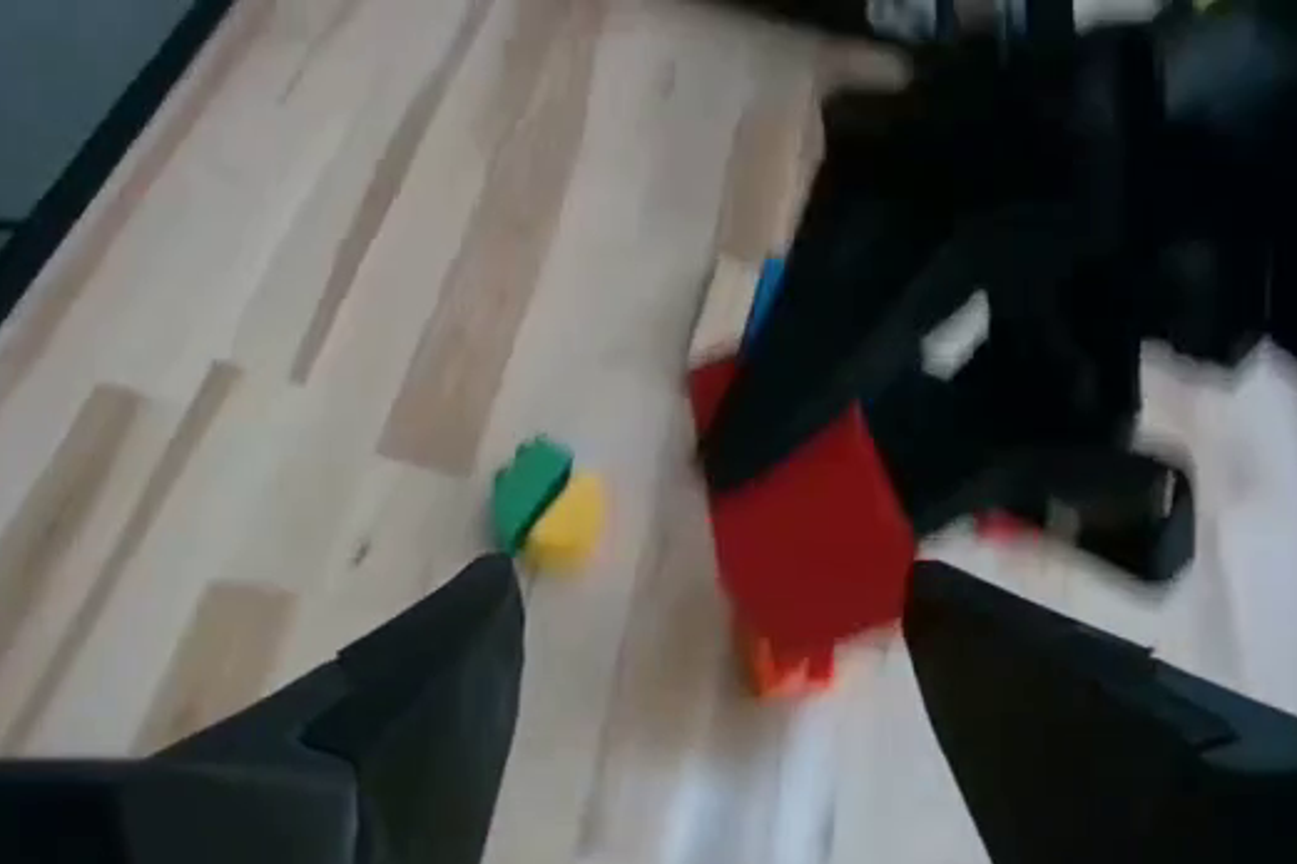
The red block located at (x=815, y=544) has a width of 3 cm.
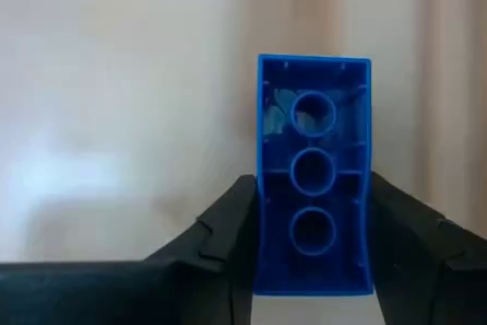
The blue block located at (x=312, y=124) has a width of 3 cm.
